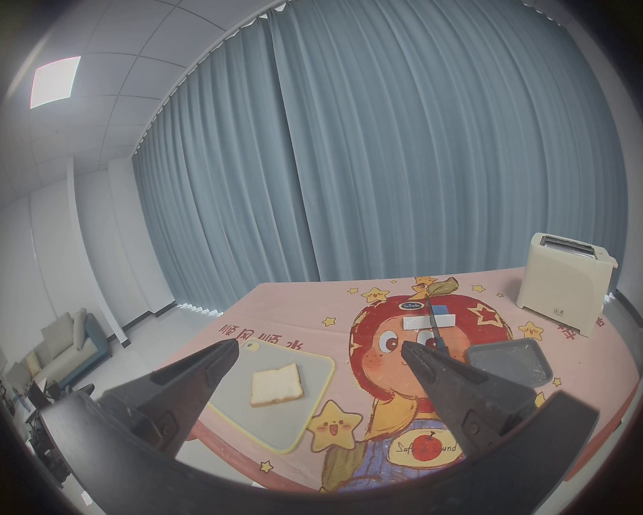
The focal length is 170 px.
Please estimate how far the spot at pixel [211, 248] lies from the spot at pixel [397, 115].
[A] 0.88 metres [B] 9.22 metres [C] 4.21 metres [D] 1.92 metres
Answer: D
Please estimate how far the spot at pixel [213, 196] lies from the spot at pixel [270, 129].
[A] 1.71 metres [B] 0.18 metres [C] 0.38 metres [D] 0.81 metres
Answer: D
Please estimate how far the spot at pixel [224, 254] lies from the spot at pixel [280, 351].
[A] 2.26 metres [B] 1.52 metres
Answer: B
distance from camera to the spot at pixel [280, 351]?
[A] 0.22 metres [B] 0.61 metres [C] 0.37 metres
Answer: C
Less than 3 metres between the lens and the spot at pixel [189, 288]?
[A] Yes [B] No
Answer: A
